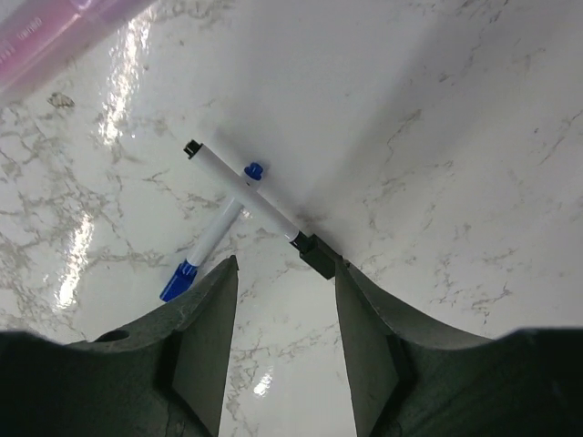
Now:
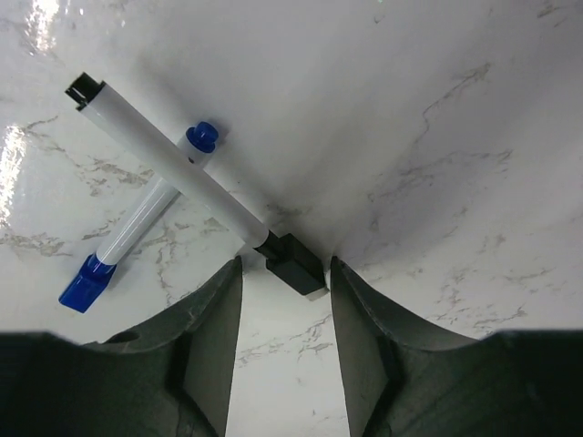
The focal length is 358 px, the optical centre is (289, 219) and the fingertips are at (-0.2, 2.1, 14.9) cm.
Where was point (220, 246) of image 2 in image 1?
[268, 250]
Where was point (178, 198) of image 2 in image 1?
[238, 216]
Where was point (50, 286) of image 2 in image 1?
[153, 289]
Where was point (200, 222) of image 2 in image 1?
[254, 232]
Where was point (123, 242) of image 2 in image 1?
[202, 251]
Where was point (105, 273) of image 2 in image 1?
[191, 274]
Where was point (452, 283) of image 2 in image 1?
[442, 268]
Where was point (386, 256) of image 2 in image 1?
[386, 248]
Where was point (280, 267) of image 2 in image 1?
[309, 255]
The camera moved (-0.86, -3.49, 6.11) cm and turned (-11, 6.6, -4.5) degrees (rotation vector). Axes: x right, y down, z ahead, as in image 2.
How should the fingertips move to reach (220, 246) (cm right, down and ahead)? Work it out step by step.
In image 1: (268, 250)
Lens distortion: small
Corrected for the turn = (268, 250) rotated by (11, -6.6, 4.5) degrees = (226, 178)
Parallax in y = 178 - 246 = -68 px
Pixels from centre = 178 - 219 = -41 px
Depth = (focal length × move down - pixels from centre × move ahead) / parallax = (358 × (-3.49) - (-41) × 6.11) / (-68) = (-1249.42 - (-250.51)) / (-68) = -998.91 / (-68) = 14.7 cm
Right of the camera = (x - centre x) × depth / focal length = (220 - 289) × 14.7 / 358 = -2.8 cm
Down from the camera = (y - centre y) × depth / focal length = (246 - 219) × 14.7 / 358 = 1.1 cm
From the fingertips = (right, down, depth) - fingertips = (-2.8, 1.1, 14.7) - (-0.2, 2.1, 14.9) = (-2.6, -1.0, -0.2) cm
Between the fingers? maybe
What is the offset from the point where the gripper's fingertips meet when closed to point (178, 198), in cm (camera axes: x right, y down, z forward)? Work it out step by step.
In image 1: (238, 216)
Lens distortion: small
Corrected for the turn = (238, 216) rotated by (11, -6.6, 4.5) degrees = (197, 139)
Parallax in y = 139 - 198 = -59 px
Pixels from centre = 139 - 219 = -80 px
Depth = (focal length × move down - pixels from centre × move ahead) / parallax = (358 × (-3.49) - (-80) × 6.11) / (-59) = (-1249.42 - (-488.8)) / (-59) = -760.62 / (-59) = 12.9 cm
Right of the camera = (x - centre x) × depth / focal length = (178 - 289) × 12.9 / 358 = -4.0 cm
Down from the camera = (y - centre y) × depth / focal length = (198 - 219) × 12.9 / 358 = -0.8 cm
From the fingertips = (right, down, depth) - fingertips = (-4.0, -0.8, 12.9) - (-0.2, 2.1, 14.9) = (-3.8, -2.9, -2.0) cm
Between the fingers? no
